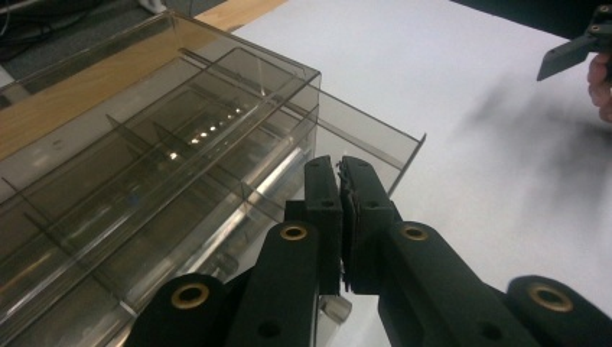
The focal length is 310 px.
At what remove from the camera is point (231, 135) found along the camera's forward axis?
0.508 feet

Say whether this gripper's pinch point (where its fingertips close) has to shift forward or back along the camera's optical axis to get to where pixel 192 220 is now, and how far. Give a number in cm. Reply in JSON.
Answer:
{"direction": "forward", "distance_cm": 4.0}

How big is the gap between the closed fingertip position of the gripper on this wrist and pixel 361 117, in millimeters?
82

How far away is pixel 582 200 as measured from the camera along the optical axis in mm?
272

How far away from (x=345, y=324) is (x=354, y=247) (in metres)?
0.15

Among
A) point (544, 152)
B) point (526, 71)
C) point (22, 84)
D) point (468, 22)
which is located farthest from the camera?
point (468, 22)

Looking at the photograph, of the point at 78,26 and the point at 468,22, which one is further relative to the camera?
the point at 78,26

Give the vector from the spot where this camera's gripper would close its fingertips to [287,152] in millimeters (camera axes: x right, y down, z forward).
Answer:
(-21, -21, 89)

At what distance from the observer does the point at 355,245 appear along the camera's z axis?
79 millimetres

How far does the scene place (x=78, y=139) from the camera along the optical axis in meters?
0.21

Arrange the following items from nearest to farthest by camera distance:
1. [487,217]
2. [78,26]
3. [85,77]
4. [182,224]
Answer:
[182,224] < [85,77] < [487,217] < [78,26]

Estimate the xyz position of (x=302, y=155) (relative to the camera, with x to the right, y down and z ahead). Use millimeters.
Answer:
(-3, -13, 220)

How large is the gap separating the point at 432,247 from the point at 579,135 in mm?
362

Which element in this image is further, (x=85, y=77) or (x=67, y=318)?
(x=85, y=77)

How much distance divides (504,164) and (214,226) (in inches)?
10.52

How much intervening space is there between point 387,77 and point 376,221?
31.4 cm

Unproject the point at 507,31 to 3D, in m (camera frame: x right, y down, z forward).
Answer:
(0.282, -0.200, 0.435)

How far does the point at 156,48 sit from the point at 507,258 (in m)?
0.31

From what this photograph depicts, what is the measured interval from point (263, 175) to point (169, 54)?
5.12 inches

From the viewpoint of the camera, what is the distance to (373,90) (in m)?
0.34

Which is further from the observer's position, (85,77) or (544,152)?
(544,152)

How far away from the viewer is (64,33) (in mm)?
1430

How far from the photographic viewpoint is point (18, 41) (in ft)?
4.47

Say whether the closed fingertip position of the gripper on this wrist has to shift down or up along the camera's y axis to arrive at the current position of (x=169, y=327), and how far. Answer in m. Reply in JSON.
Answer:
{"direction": "down", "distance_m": 0.018}

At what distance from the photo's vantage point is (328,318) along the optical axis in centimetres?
13.0

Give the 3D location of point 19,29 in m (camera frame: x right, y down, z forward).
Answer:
(-1.287, -0.647, 1.402)

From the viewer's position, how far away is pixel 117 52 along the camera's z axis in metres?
0.21
